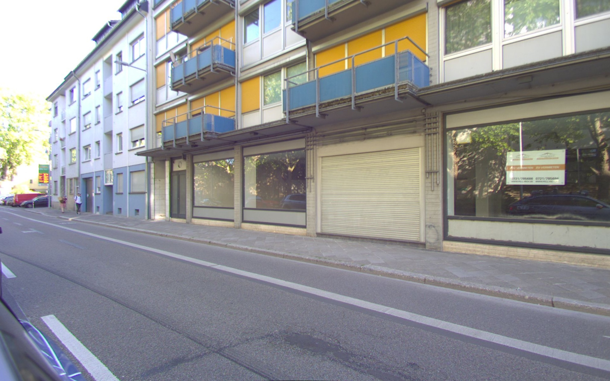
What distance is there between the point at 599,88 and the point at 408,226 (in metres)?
4.65

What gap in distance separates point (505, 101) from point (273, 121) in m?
7.49

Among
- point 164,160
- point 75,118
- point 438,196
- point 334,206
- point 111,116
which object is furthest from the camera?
point 75,118

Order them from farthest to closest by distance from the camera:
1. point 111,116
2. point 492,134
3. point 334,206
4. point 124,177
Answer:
1. point 111,116
2. point 124,177
3. point 334,206
4. point 492,134

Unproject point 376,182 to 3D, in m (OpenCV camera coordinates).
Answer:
(2.18, -0.18, 9.09)

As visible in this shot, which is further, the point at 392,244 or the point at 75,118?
the point at 75,118

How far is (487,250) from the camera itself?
283 inches

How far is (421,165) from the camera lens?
323 inches

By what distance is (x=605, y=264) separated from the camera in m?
5.92

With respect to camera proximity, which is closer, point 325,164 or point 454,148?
point 454,148

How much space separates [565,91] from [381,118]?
156 inches

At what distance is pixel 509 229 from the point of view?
6943 mm

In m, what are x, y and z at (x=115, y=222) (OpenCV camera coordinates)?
(-10.78, 1.87, 18.49)

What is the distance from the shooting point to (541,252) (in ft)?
21.4

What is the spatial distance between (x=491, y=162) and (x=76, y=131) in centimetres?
3347

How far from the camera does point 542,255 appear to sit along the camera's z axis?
6535mm

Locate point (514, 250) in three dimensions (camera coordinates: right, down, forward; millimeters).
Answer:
(4629, 1275, 6843)

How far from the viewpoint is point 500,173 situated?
13.6 metres

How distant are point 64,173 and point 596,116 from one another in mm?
40551

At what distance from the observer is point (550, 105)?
21.3 ft

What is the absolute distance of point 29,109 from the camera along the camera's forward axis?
75832 mm

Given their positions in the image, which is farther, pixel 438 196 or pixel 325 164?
pixel 325 164

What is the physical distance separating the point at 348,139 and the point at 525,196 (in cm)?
1448
